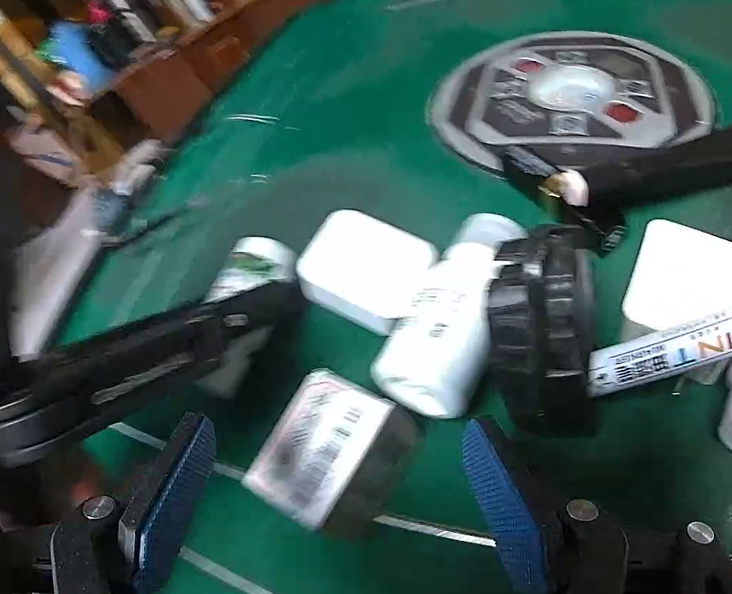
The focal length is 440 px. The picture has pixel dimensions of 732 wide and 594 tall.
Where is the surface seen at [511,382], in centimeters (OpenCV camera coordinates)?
(4.3, 2.5, 12.2)

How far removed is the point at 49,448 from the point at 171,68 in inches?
61.94

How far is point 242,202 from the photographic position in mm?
306

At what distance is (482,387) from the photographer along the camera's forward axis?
159 mm

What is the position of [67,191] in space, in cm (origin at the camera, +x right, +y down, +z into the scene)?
(-256.8, -94.9, 314.1)

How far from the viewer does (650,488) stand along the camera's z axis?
11.3cm

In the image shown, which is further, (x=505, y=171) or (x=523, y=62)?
(x=523, y=62)

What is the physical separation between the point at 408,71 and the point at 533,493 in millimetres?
337

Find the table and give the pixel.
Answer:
(270,82)

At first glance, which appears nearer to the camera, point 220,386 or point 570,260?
point 570,260

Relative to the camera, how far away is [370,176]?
0.858 ft

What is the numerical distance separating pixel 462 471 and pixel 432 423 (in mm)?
22

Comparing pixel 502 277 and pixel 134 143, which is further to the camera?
pixel 134 143

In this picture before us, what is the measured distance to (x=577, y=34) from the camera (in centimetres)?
27.6

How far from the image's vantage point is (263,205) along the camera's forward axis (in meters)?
0.291

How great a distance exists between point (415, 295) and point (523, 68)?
0.722 ft

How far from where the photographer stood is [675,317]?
0.118m

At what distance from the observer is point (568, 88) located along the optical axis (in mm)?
240
